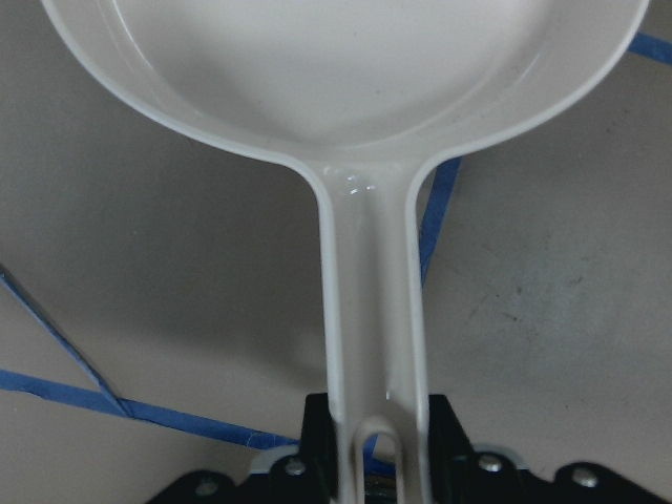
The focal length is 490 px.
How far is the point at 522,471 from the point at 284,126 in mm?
155

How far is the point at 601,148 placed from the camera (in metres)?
0.243

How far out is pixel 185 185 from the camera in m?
0.232

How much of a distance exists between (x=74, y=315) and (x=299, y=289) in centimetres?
11.0

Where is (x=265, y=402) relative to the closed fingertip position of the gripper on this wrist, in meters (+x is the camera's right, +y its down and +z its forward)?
(-0.050, 0.018, 0.086)

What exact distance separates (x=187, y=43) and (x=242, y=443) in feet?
0.622

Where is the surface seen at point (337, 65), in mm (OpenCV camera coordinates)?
(0, -80, 207)

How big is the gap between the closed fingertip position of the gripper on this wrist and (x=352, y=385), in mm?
27

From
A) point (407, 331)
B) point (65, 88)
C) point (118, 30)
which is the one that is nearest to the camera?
point (407, 331)

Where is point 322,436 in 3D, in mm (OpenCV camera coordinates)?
(-4, 49, 131)

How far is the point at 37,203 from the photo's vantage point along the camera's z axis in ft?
0.750

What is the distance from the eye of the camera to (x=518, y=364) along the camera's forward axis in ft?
0.828

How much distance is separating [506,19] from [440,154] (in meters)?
0.088

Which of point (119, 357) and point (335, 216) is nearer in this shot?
point (335, 216)

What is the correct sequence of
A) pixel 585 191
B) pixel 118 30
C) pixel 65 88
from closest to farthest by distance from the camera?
pixel 118 30, pixel 65 88, pixel 585 191

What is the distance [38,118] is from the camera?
0.737ft

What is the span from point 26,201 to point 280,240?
0.394 feet

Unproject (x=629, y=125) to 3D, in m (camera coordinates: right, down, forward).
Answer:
(0.145, -0.064, 0.242)

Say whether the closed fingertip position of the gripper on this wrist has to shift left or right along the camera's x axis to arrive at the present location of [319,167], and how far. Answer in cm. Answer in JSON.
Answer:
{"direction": "left", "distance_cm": 1.8}

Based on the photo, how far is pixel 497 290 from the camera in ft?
0.812

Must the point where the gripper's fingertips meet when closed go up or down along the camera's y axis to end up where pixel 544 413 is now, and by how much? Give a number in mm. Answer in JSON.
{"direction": "down", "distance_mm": 26}

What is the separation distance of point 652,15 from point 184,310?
27.1 cm

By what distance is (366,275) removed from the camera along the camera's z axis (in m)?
0.147

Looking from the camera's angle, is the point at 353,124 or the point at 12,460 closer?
the point at 353,124

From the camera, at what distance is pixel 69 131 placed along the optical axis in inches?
8.90

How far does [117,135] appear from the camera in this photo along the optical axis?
0.228m

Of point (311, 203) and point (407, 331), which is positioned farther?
point (311, 203)
